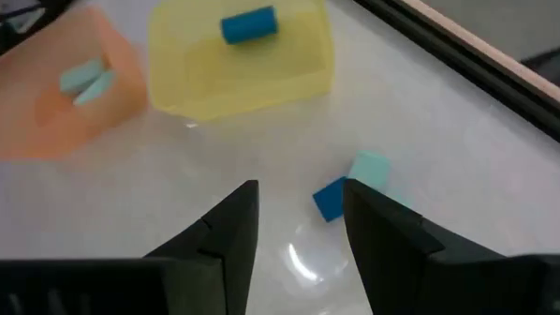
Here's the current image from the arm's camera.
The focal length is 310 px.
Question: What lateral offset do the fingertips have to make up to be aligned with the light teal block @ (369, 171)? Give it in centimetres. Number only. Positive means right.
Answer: 7.1

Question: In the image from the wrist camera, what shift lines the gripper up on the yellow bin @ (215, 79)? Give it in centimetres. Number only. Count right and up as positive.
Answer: -8.8, 0.0

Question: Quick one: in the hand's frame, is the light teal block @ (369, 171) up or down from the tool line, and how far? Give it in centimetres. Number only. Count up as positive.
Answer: -6.4

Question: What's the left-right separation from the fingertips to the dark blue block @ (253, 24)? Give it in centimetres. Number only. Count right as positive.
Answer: -4.0

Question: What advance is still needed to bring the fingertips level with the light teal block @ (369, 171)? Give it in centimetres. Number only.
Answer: 15.5

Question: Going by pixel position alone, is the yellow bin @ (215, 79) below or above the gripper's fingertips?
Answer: above

